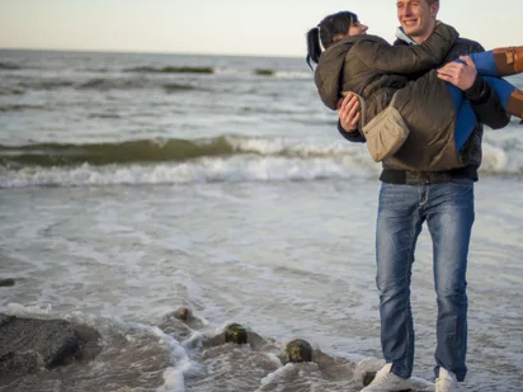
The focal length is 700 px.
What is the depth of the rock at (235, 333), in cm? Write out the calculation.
Edges: (223, 333), (247, 333)
True size ≈ 17.6 cm
Apparent size = 247 − 223 = 24 px
Distance = focal length × true size / apparent size = 700 × 17.6 / 24 = 513.3 cm
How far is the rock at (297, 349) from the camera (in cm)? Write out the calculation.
Edges: (285, 351), (313, 351)
True size ≈ 18.9 cm
Apparent size = 313 − 285 = 28 px
Distance = focal length × true size / apparent size = 700 × 18.9 / 28 = 472.5 cm
